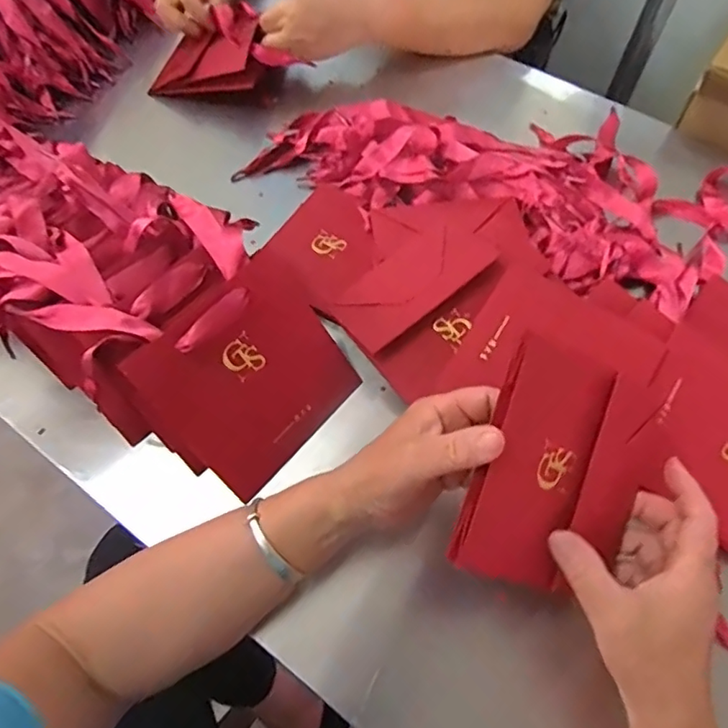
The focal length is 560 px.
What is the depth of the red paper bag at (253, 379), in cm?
42.5
